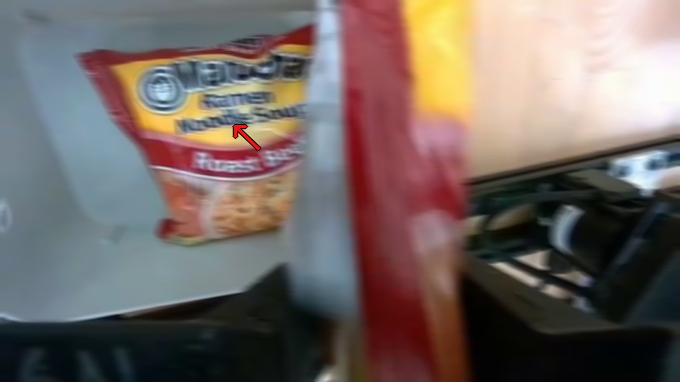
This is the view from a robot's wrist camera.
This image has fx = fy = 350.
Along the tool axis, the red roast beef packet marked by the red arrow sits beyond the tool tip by eight centimetres.
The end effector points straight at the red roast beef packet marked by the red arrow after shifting seven centimetres left and three centimetres up.
